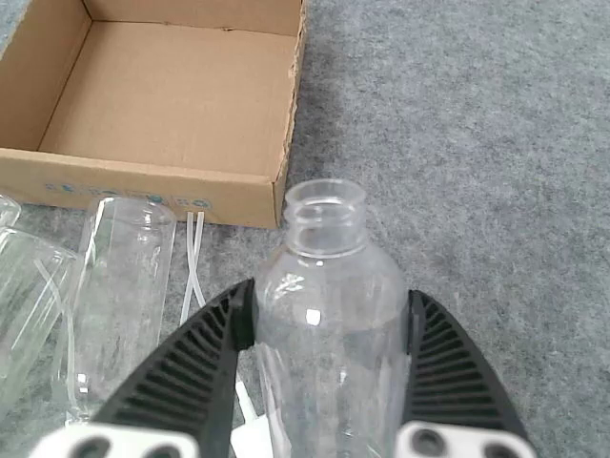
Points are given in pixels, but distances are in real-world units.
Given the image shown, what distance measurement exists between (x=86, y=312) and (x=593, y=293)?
27.0cm

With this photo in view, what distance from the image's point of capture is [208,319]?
0.366 feet

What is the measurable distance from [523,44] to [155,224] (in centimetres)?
28.0

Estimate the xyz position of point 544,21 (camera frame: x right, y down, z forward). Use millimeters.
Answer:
(171, -155, 319)

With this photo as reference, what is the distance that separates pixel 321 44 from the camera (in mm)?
307

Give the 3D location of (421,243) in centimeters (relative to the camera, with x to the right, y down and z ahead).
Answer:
(6.1, 0.8, 24.3)

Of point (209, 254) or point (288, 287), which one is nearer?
point (288, 287)

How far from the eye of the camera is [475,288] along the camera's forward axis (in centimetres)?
23.3

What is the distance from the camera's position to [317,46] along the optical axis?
0.31 meters

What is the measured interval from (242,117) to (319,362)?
19.8 cm

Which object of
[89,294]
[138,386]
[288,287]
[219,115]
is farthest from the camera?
[219,115]

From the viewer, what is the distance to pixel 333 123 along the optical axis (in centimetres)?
27.8

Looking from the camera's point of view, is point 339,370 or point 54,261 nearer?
point 339,370

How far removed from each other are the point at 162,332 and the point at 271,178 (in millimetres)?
99

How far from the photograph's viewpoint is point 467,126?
278 millimetres

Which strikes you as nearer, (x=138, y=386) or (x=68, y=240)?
(x=138, y=386)

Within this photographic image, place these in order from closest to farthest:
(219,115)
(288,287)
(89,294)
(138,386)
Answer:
(138,386) < (288,287) < (89,294) < (219,115)

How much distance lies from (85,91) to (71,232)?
10.0cm

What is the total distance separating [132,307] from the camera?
227 millimetres

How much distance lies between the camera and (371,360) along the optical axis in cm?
12.0

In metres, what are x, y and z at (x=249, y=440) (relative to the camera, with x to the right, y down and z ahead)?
(-0.027, 0.089, 0.182)

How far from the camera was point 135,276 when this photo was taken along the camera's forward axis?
23.4 cm

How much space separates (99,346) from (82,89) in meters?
0.17
